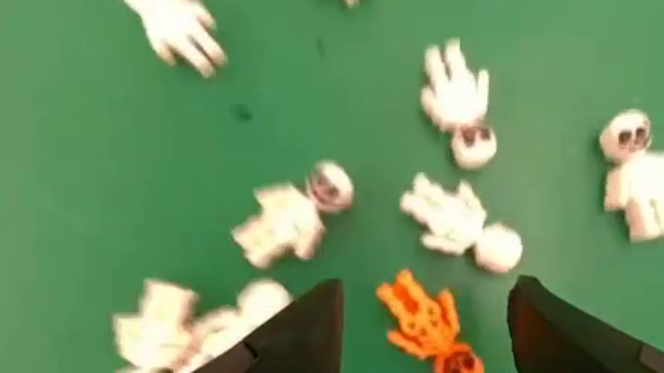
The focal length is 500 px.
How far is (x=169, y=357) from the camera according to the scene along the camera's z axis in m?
0.132

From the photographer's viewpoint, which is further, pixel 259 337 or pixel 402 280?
pixel 402 280

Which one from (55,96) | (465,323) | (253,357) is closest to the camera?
(253,357)

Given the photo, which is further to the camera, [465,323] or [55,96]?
[55,96]

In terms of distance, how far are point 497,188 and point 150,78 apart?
0.361 ft

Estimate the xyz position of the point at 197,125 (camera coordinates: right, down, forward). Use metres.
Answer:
(-0.040, -0.018, 0.154)

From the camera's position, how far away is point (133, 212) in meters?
0.150

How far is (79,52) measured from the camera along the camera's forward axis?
16.3 cm

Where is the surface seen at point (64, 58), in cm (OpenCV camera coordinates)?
(-8.2, -3.9, 16.3)

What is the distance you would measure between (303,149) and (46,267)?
0.081 metres

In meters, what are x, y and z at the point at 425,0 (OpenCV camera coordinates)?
(0.030, -0.058, 0.157)

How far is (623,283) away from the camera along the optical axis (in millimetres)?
132

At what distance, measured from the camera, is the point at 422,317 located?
0.131 m

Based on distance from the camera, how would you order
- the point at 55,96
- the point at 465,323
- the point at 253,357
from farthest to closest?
the point at 55,96 → the point at 465,323 → the point at 253,357

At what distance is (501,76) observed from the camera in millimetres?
149

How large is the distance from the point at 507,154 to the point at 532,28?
0.042 metres

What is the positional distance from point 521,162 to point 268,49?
3.30 inches

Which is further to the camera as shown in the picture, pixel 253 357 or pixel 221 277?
pixel 221 277

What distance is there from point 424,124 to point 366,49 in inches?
1.16

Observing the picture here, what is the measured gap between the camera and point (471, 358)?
0.130 m

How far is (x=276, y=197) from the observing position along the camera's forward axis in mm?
137

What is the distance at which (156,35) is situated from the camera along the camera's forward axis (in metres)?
0.153
